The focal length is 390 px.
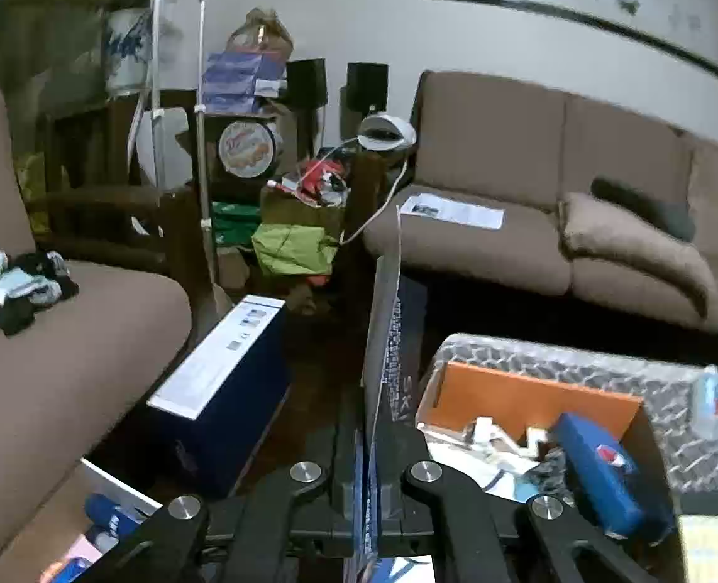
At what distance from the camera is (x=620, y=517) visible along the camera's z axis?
0.663 feet

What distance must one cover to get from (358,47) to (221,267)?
1186 mm

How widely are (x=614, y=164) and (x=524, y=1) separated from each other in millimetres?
850

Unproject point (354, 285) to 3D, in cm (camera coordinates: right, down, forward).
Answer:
(-1.3, -1.9, 124.9)

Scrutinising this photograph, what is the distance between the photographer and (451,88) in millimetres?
1447

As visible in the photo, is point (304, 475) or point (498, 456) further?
point (498, 456)

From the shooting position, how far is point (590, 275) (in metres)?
0.94

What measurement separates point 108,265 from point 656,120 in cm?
206.8

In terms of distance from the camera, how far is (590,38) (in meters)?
1.26

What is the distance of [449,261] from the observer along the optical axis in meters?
1.03

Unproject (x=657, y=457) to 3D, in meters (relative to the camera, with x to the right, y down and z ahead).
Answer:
(0.284, 0.157, 0.262)

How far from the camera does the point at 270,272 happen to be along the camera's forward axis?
1.28 m

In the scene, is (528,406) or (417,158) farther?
(417,158)

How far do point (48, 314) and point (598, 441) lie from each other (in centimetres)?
81.4

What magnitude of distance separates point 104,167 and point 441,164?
47.79 inches

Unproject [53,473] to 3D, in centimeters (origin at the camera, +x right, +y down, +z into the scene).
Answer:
(-41.4, 24.4, 36.0)

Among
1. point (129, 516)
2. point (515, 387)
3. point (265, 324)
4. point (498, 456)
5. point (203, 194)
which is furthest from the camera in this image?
point (203, 194)

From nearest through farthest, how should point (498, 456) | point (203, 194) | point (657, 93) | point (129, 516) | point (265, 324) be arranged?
point (498, 456)
point (129, 516)
point (265, 324)
point (203, 194)
point (657, 93)

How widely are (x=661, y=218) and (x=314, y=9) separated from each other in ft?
5.70

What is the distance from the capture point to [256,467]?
79.2 cm

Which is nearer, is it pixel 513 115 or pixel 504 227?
pixel 504 227

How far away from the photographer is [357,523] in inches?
2.78

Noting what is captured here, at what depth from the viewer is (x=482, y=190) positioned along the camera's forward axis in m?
1.45
